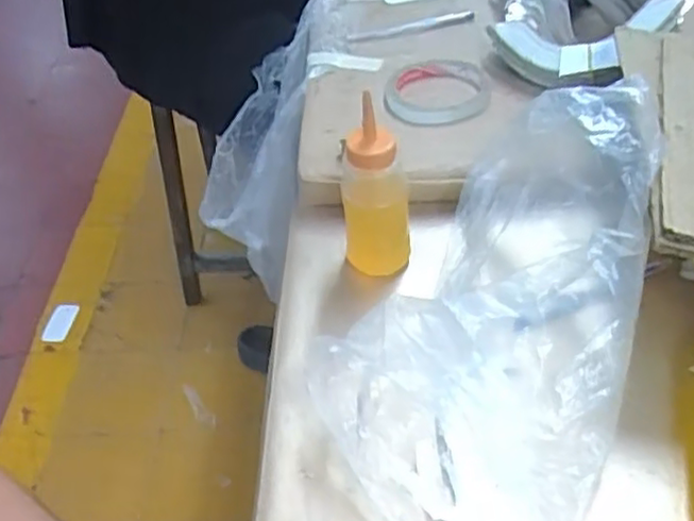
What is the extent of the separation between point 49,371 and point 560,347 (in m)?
1.287

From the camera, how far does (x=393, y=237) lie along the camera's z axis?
561mm

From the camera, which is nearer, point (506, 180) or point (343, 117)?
point (506, 180)

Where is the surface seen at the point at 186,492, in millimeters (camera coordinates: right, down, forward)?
(-277, 402, 1261)

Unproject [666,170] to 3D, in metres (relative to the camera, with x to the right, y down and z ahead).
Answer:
(0.193, -0.054, 0.438)

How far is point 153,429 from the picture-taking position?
1.374 meters

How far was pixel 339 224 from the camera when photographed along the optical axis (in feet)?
2.033

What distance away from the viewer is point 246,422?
1330 millimetres

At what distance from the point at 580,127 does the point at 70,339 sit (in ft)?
4.225

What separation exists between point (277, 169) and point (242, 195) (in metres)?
0.052

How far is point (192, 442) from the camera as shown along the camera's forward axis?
4.378ft

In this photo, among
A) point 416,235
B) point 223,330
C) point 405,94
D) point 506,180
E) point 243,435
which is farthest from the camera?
point 223,330

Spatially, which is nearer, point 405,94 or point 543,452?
point 543,452

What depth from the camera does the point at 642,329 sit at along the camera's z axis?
52.0 centimetres

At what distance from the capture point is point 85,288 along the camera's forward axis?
1589 mm

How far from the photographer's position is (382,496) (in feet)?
1.414

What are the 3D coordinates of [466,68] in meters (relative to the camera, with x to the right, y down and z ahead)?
(0.115, -0.183, 0.718)

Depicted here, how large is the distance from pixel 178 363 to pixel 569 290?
1.145 metres

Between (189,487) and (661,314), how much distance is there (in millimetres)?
964

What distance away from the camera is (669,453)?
443 millimetres

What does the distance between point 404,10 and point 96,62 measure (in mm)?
1591

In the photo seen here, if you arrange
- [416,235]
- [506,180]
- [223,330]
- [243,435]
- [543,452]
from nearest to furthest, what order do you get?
[543,452]
[506,180]
[416,235]
[243,435]
[223,330]
